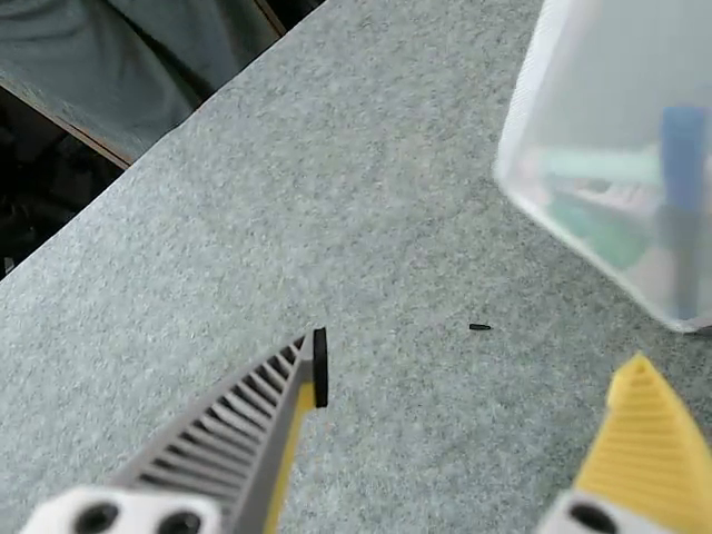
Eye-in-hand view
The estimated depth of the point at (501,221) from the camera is 0.32m.
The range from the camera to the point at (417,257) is 0.34m.
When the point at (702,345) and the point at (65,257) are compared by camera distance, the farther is the point at (65,257).
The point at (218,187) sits 0.45m from the camera.
